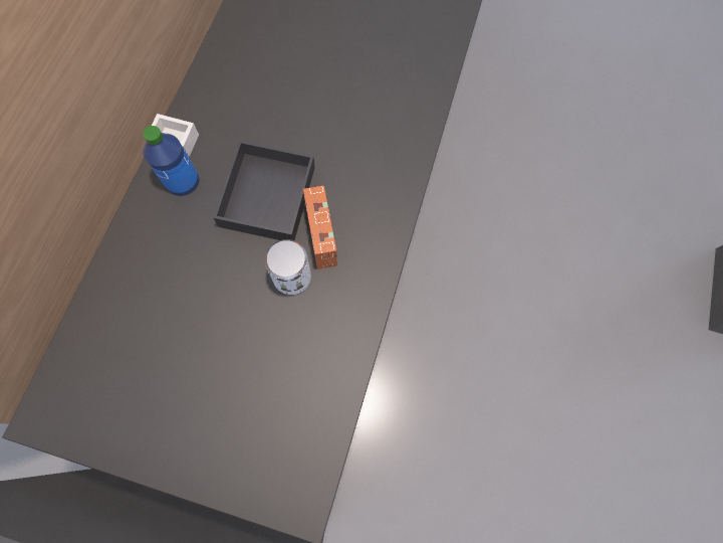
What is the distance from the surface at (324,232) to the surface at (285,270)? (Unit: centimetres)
10.6
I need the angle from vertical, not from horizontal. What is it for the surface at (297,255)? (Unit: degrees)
90
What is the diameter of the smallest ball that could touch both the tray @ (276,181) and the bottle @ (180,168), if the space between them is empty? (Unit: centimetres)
6.8
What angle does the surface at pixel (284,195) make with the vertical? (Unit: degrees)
90
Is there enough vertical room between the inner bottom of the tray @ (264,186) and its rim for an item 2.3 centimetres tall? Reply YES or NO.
YES
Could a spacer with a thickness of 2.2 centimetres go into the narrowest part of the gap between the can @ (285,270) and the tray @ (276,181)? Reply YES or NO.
YES
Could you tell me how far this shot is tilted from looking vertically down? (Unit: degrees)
18
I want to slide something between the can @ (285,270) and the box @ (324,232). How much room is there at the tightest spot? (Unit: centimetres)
1.4
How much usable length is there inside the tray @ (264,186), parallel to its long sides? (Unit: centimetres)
16.4
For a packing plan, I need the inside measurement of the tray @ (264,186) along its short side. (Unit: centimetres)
14.4
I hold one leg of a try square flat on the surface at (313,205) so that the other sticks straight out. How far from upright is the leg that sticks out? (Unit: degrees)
0
